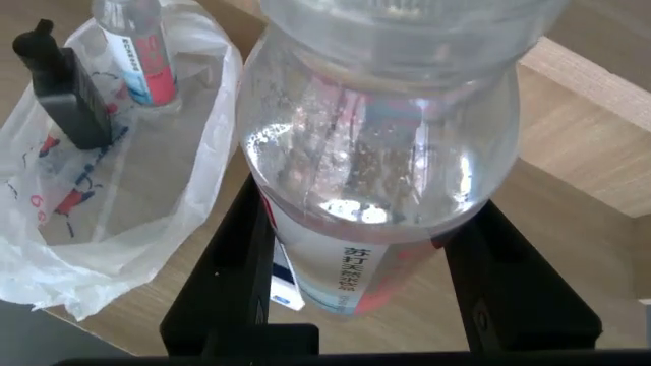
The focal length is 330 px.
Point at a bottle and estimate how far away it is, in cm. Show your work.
Position in the image: (66, 93)
Edge pixels: (29, 32), (98, 147)
Apparent span = √((98 − 29)² + (147 − 32)²) = 134 px
Real span ≈ 13.2 cm
Depth = focal length × real span ÷ apparent span = 330 × 13.2 ÷ 134 = 32.5 cm
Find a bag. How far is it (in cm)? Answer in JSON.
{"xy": [105, 206], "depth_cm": 36.9}
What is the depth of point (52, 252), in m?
0.27
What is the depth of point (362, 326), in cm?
38.9
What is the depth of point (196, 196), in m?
0.33
